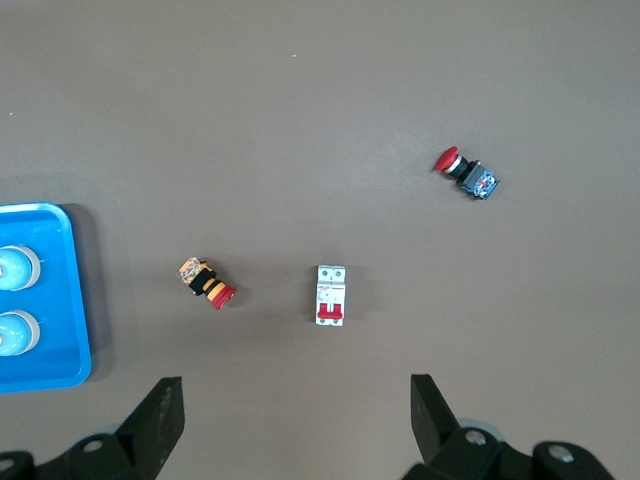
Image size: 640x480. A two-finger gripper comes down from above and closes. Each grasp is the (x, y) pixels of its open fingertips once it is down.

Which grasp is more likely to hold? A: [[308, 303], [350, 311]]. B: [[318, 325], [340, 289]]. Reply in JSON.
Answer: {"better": "A", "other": "finger_hits_object"}

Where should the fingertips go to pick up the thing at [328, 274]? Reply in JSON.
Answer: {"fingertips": [[309, 289], [351, 290]]}

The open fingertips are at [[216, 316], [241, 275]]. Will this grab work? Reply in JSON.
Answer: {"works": true}

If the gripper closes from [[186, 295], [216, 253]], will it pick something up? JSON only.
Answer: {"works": true}

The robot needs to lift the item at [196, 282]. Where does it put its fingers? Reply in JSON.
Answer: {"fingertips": [[191, 252], [236, 297]]}

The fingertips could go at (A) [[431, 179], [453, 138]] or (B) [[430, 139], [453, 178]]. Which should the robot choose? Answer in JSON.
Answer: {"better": "A", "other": "finger_hits_object"}

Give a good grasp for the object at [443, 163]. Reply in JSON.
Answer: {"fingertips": [[451, 190], [477, 157]]}

